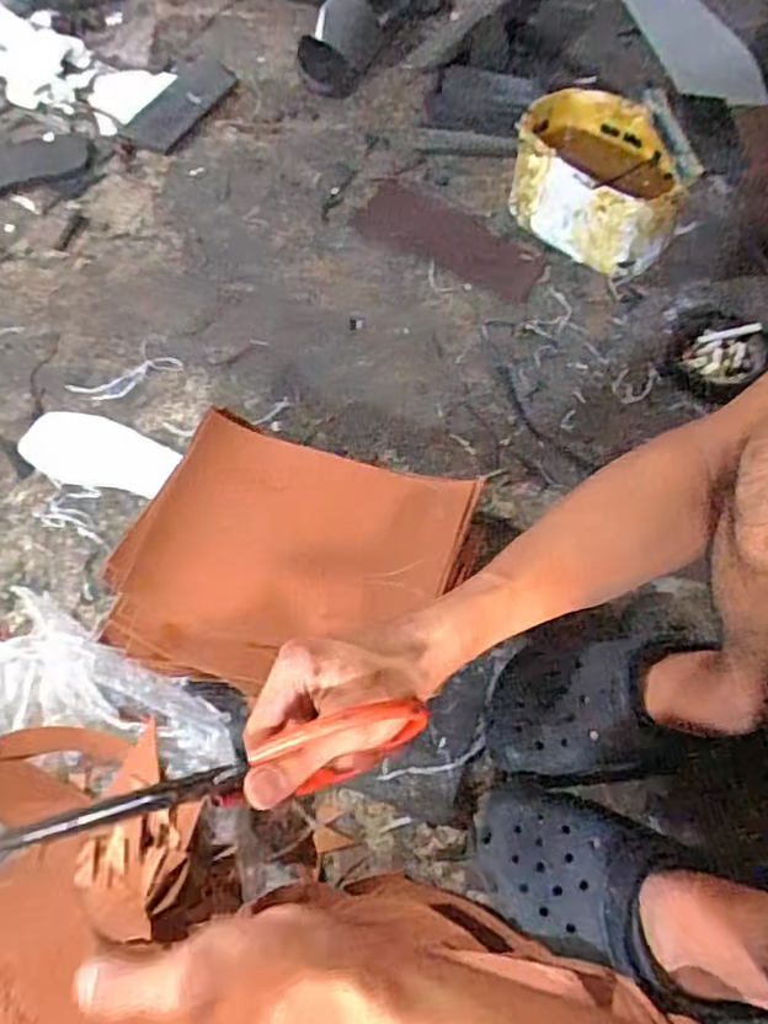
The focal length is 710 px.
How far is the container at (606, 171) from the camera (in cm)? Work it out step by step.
Edges: (605, 90), (605, 277)
Real span: about 21.6 cm
Span in pixels = 277 - 90 = 187 px
Depth = focal length * real span / span in pixels = 710 * 21.6 / 187 = 82.0 cm
